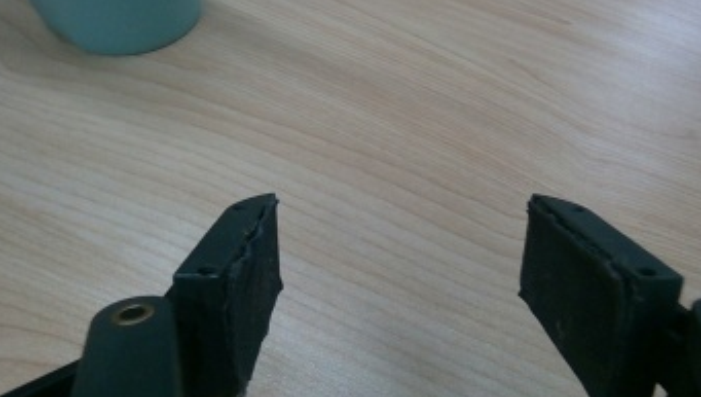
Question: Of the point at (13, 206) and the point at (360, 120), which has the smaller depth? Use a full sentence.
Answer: Between the point at (13, 206) and the point at (360, 120), the lens is nearest to the point at (13, 206).

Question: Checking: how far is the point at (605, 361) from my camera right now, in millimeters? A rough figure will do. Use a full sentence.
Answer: The point at (605, 361) sits 73 mm from the camera.

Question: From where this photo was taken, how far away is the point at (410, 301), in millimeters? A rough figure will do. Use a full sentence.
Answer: Along the camera's viewing axis, the point at (410, 301) is 151 mm out.

